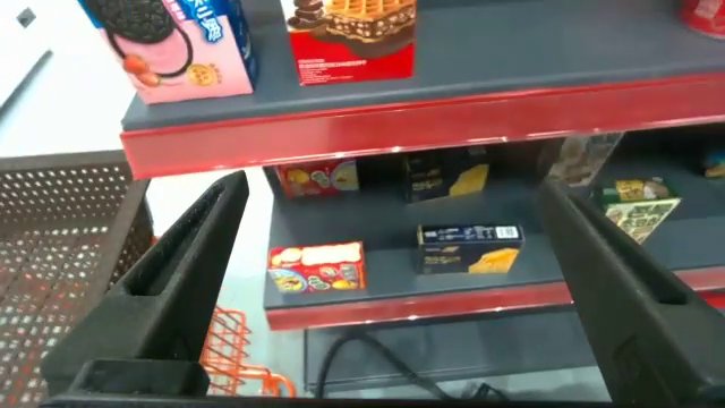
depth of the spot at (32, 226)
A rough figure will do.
~385 millimetres
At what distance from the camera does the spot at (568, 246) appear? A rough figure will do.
~107 millimetres
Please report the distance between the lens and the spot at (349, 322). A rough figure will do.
~623 millimetres
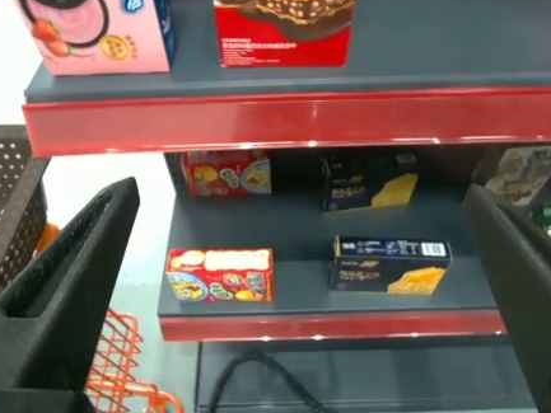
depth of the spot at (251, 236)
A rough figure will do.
~685 millimetres
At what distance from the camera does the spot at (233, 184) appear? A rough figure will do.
~706 millimetres
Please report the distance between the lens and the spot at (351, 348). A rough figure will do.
~944 millimetres
